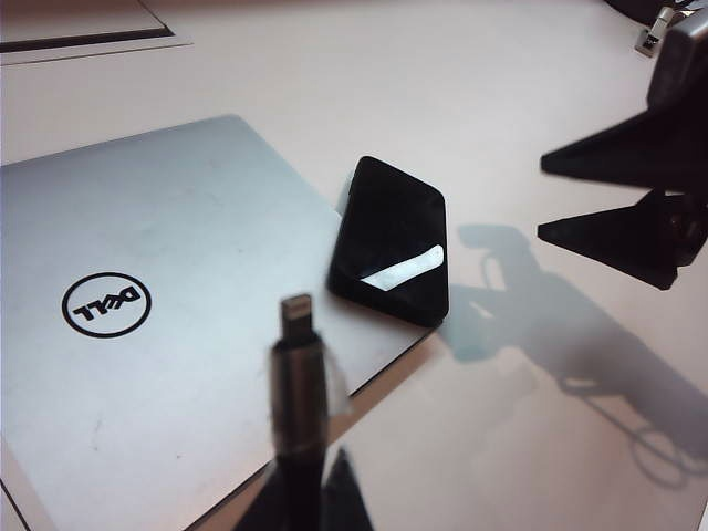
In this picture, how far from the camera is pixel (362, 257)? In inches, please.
12.5 in
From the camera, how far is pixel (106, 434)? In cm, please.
21.8 cm
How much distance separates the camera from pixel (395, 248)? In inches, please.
13.4 in
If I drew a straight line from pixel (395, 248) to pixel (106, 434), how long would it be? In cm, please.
20.0 cm
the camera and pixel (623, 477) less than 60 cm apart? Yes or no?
Yes
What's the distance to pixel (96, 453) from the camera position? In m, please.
0.212 m
